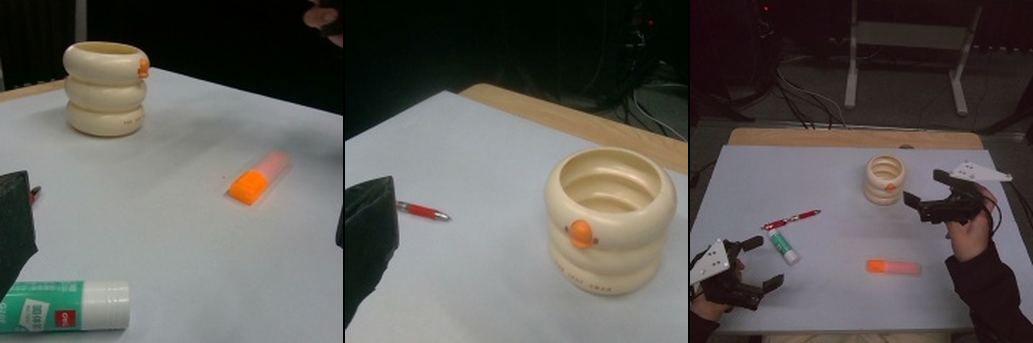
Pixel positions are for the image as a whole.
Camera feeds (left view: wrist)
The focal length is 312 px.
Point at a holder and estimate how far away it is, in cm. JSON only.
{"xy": [106, 89], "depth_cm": 35.8}
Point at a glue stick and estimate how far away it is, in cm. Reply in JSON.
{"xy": [60, 305], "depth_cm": 16.0}
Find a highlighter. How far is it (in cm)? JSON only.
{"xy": [259, 177], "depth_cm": 30.9}
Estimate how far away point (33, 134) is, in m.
0.38
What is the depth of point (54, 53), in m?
2.54
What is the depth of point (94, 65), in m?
0.34
